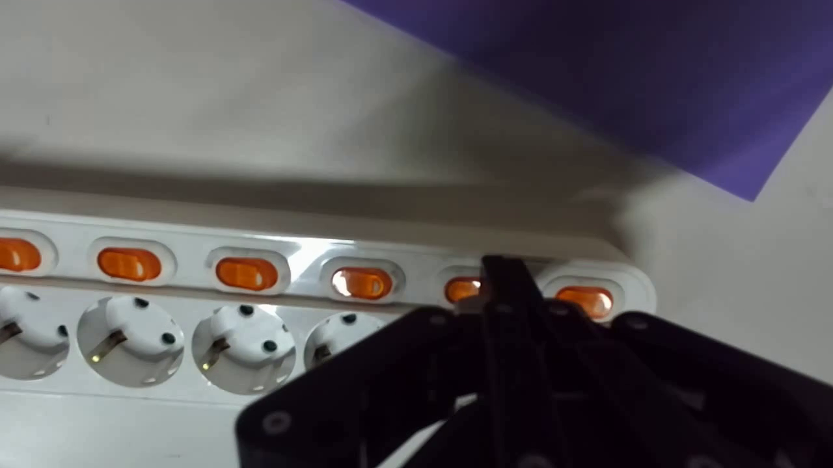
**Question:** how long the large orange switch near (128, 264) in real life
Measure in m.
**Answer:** 0.023 metres

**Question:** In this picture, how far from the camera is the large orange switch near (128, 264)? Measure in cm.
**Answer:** 17.1 centimetres

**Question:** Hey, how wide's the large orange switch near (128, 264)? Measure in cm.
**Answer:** 1.2 centimetres

